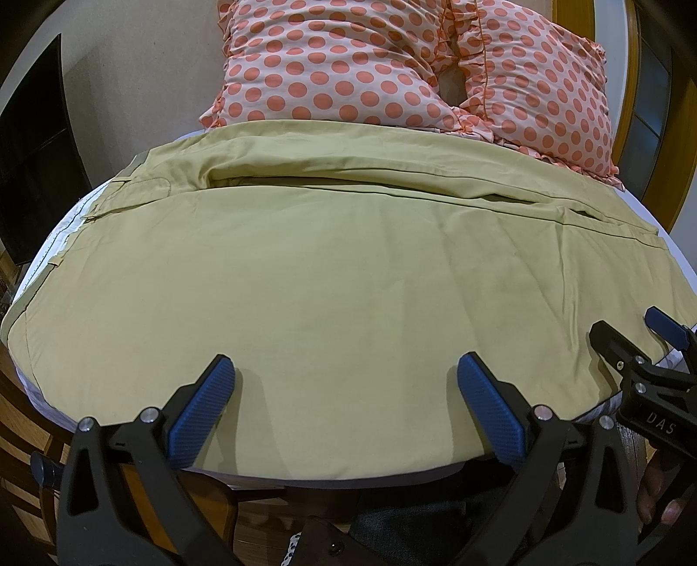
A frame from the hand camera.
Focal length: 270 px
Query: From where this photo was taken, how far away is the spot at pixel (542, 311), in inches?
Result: 5.3 in
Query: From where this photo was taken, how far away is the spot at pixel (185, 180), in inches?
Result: 8.9 in
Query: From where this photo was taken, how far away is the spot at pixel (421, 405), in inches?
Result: 4.1 in
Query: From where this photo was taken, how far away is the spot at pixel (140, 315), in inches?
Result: 5.1 in
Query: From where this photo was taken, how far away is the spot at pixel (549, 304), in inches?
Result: 5.4 in
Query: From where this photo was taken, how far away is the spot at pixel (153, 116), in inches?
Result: 18.4 in
